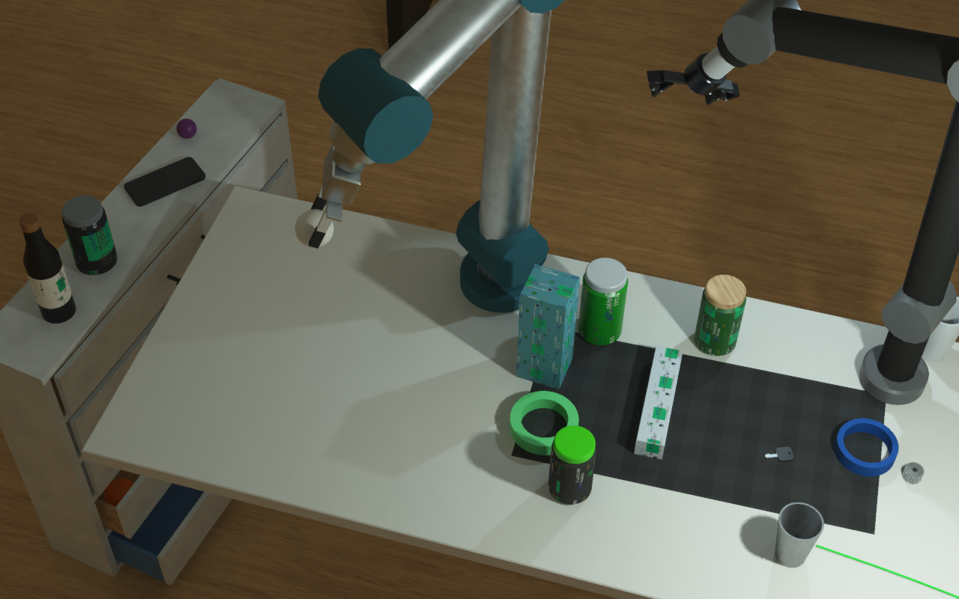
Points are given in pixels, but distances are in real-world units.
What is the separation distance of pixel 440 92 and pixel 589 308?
1.710 metres

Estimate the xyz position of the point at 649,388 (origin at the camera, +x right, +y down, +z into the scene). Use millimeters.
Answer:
(272, 144, 2258)

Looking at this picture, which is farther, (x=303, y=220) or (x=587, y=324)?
(x=587, y=324)

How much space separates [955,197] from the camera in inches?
77.54

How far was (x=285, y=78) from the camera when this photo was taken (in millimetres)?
3917

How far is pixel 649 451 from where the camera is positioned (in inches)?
86.82

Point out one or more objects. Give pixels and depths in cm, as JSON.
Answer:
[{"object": "ball", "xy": [309, 226], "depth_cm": 204.5}]

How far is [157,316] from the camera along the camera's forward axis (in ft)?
8.778

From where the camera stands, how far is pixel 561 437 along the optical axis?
2090 millimetres

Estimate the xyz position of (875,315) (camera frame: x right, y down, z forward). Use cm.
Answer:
(94.6, 3.8, 336.3)

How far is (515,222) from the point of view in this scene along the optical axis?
7.523 ft

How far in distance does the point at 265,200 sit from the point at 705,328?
0.844 m

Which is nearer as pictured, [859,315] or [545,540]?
[545,540]

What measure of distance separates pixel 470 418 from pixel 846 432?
59.9 cm

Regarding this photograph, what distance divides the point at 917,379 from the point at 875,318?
1.106 meters

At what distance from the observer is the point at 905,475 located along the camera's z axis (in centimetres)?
218.8

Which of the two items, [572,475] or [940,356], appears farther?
[940,356]

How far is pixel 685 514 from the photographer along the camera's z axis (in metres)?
2.149
